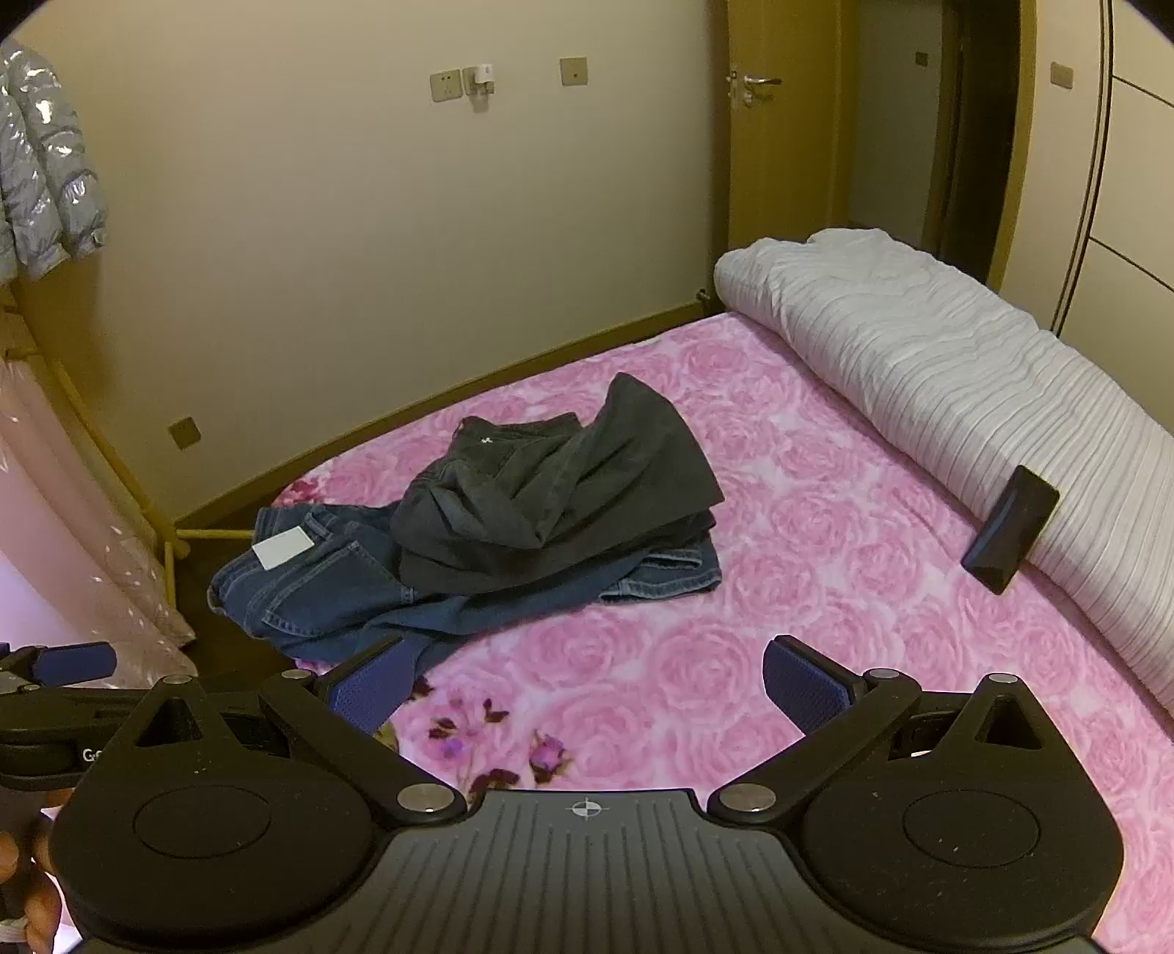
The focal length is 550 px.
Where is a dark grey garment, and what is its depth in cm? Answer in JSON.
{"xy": [519, 501], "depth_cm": 53.6}
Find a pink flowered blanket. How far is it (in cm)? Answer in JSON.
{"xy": [837, 541], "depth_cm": 66.5}
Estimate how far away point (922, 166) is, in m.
2.183
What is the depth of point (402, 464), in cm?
76.0
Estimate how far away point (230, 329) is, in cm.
119.7
